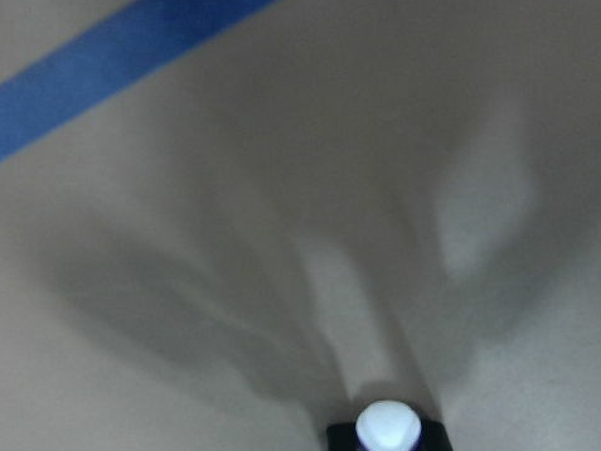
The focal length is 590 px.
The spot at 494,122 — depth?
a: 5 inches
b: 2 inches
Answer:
a
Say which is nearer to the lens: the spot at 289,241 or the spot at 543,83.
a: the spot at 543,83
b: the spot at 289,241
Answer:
a
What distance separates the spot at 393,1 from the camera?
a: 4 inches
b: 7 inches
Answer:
a
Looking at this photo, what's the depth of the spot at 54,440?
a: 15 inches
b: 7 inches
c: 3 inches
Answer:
b
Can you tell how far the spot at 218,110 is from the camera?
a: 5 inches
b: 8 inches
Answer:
a
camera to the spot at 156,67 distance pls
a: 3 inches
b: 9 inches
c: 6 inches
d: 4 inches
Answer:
d
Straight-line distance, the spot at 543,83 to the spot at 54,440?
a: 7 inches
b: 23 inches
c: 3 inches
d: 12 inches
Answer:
a
